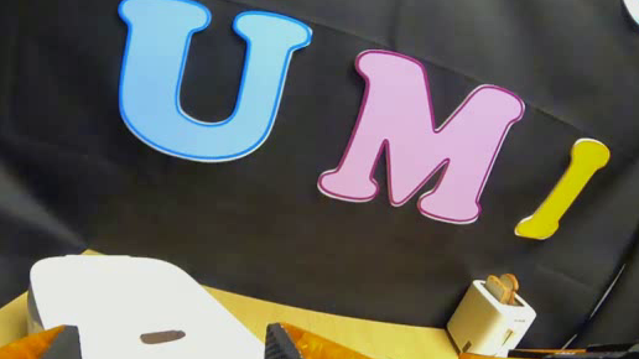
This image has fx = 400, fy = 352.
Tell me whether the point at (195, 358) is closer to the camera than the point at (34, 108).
Yes.
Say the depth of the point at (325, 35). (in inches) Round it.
It's 25 in away.
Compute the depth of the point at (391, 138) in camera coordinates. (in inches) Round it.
That's 28 in.
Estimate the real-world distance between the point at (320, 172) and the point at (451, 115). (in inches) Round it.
I get 11 in.
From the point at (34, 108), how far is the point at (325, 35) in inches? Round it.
Around 23 in.
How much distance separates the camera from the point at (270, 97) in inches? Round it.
The camera is 26 in from the point at (270, 97).
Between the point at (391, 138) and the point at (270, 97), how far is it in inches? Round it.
Best guess: 9 in.
